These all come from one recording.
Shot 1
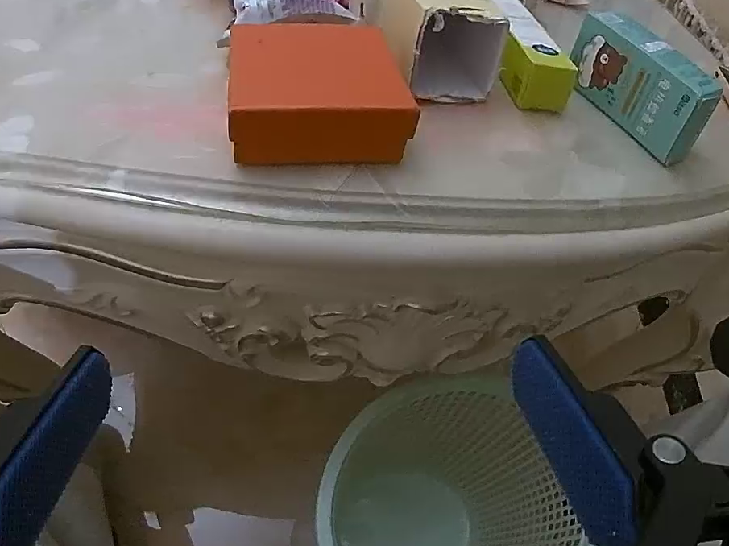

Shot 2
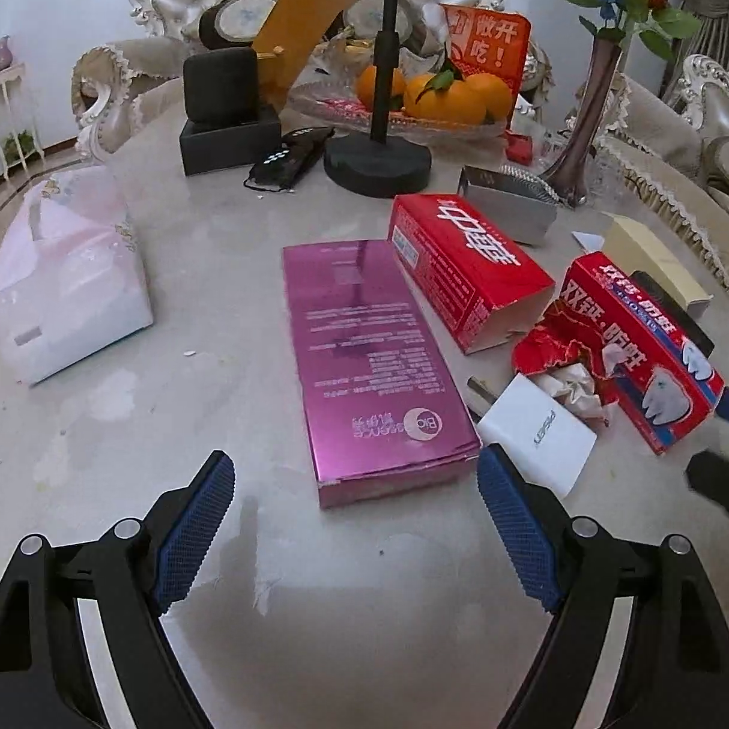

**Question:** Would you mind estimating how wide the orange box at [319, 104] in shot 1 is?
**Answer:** 7.0 cm

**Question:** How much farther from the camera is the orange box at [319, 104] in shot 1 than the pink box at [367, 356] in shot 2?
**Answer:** 4.0 cm

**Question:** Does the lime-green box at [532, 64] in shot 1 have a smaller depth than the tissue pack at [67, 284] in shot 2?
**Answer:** no

